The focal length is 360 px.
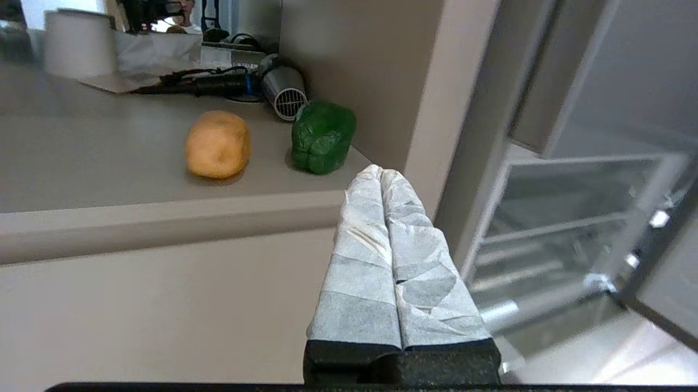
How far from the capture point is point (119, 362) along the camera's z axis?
285 mm

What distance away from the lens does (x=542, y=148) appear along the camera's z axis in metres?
0.345

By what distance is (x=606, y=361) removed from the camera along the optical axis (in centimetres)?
67.4

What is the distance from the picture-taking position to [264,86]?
1.864ft

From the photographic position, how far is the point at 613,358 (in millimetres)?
693

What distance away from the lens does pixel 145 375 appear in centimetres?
30.3

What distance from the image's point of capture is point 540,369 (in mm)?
573

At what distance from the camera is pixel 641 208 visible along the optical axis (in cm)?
68.4
